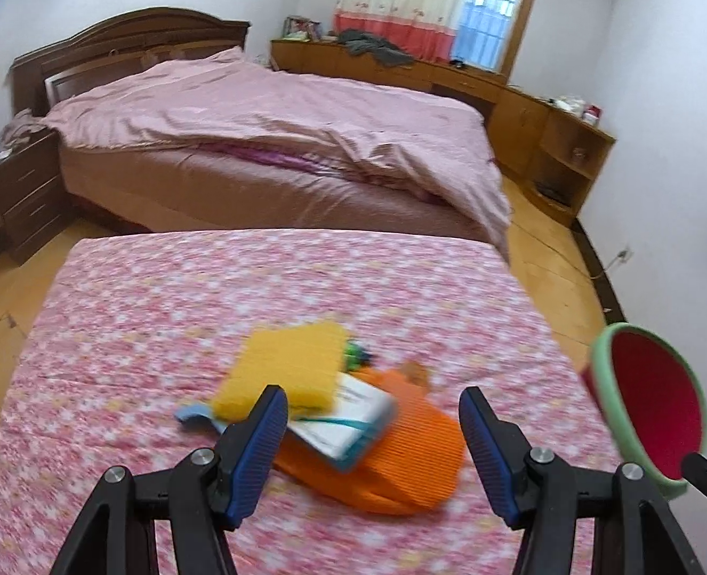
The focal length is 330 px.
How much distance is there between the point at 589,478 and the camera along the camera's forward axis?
58 millimetres

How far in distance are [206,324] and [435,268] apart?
252mm

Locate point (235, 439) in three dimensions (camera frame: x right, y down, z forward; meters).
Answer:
(-0.034, 0.042, 0.081)

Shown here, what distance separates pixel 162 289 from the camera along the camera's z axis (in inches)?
11.11

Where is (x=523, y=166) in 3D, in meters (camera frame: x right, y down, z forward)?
(1.454, -1.080, 2.452)

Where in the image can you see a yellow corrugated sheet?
(288,367)

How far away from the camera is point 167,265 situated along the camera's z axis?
30.6 cm

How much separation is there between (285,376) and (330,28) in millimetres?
3731

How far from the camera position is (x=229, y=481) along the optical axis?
6.6cm

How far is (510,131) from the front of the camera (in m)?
2.385

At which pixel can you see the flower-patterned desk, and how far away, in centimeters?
(141, 327), 24.4 centimeters

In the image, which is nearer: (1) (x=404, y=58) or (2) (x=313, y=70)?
(1) (x=404, y=58)

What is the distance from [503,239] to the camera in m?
0.726

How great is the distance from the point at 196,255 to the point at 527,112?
286.5 centimetres

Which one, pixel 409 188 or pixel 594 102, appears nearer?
pixel 409 188

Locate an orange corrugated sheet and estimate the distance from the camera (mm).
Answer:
(418,460), 171 mm

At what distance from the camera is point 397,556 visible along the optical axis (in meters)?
0.147

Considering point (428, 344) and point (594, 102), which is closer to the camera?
point (428, 344)

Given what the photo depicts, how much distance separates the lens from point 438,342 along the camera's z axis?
284 mm

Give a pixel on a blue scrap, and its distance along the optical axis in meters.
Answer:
(195, 415), 0.185 meters

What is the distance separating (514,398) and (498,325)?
0.088 metres
